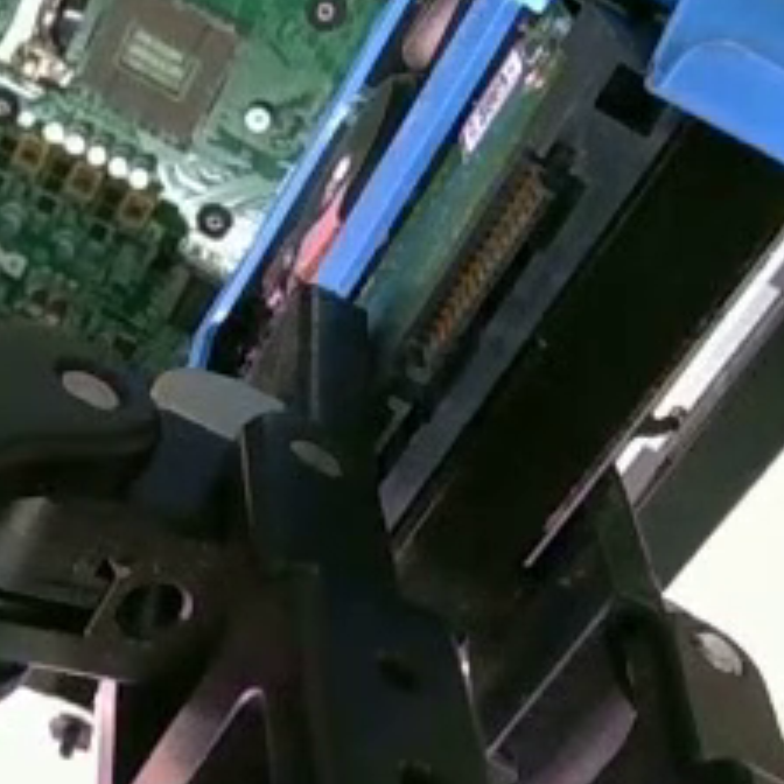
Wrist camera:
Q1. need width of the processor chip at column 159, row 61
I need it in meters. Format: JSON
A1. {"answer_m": 0.040}

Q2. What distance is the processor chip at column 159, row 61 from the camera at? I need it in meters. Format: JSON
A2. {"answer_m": 0.419}

